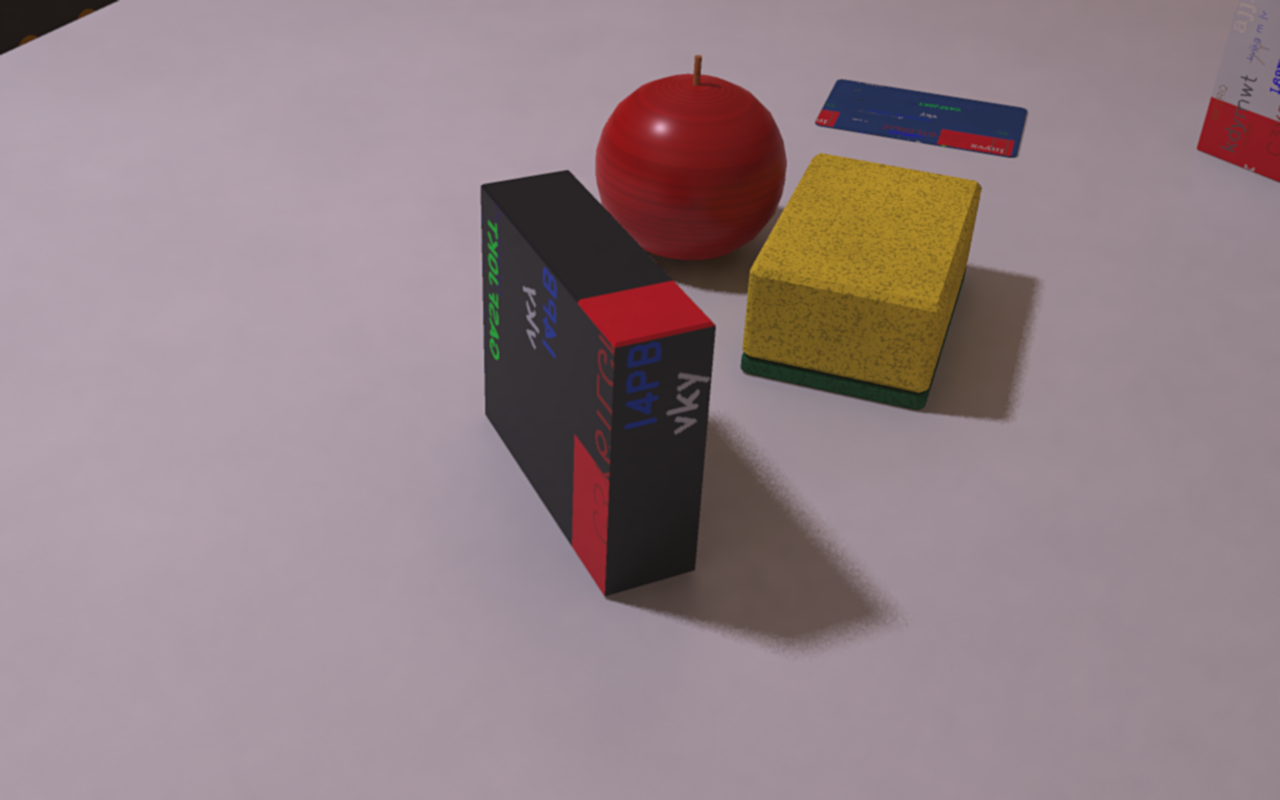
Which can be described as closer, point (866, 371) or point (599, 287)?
point (599, 287)

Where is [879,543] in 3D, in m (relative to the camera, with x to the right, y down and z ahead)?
(0.066, 0.039, 0.401)

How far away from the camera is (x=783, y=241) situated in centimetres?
46.0

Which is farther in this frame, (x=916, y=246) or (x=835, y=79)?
(x=835, y=79)

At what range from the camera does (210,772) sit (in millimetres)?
326

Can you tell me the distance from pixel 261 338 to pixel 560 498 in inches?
5.35

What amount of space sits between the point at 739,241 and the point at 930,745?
0.22m

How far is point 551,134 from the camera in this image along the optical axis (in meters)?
0.61

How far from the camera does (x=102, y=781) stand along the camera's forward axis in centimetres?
32.3

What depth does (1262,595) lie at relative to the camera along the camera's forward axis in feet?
1.28

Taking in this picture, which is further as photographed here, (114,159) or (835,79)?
(835,79)

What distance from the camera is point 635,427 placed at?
350mm

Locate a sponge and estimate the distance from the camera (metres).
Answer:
[860,280], 0.442 metres

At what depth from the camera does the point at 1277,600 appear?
1.276 feet

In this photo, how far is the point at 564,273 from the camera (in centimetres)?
35.9

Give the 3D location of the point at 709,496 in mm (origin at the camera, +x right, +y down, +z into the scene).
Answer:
(20, 27, 415)

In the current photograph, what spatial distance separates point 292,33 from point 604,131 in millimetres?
248

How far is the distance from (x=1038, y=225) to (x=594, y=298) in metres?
0.27
